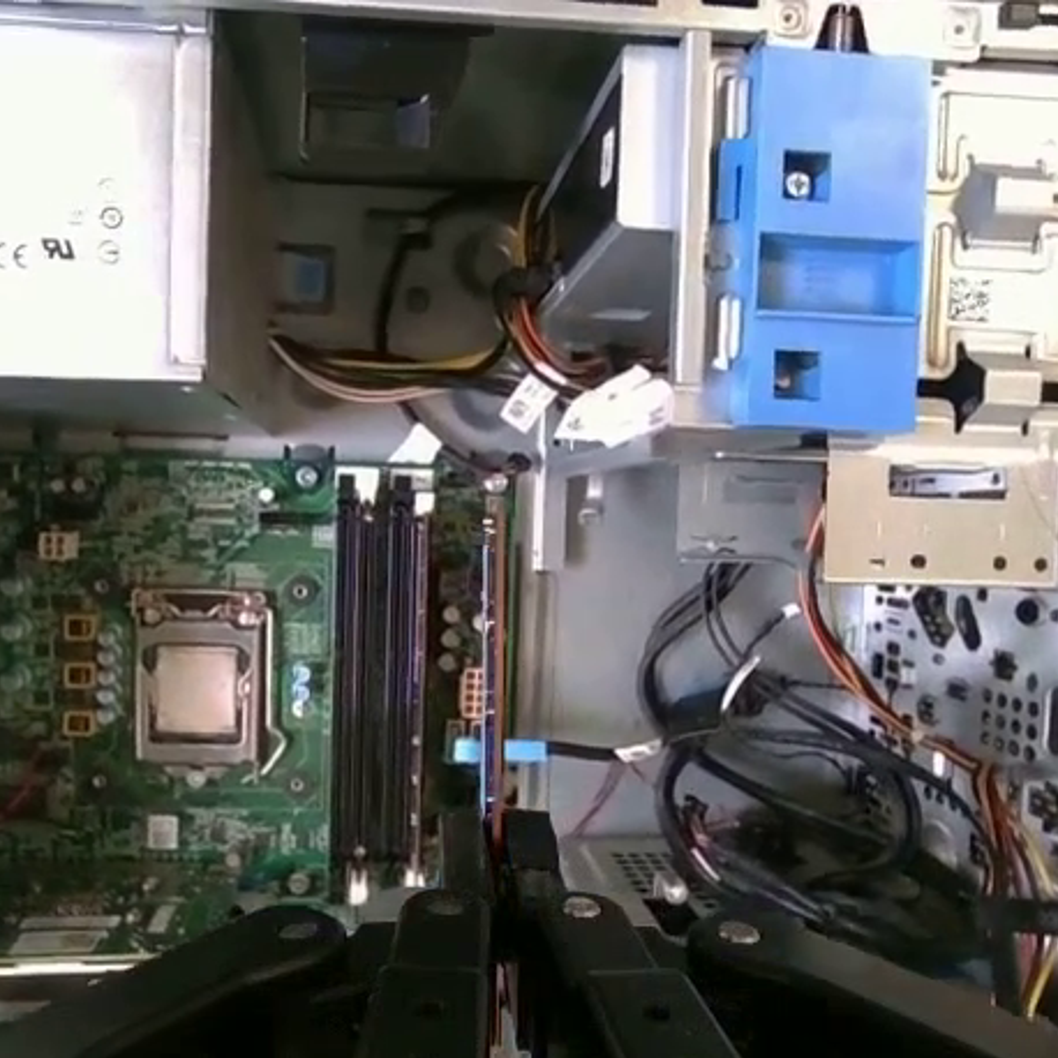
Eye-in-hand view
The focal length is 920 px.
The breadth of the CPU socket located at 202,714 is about 5 cm.
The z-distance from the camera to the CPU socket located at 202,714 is 34 cm.
